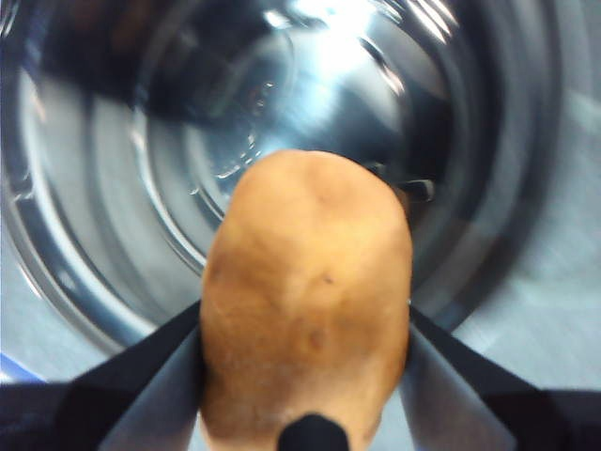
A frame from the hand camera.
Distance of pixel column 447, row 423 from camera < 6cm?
No.
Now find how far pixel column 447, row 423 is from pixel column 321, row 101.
Approximately 19.3cm.
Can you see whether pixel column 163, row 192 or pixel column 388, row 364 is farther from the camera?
Pixel column 163, row 192.
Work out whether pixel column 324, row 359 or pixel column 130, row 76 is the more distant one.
Pixel column 130, row 76.
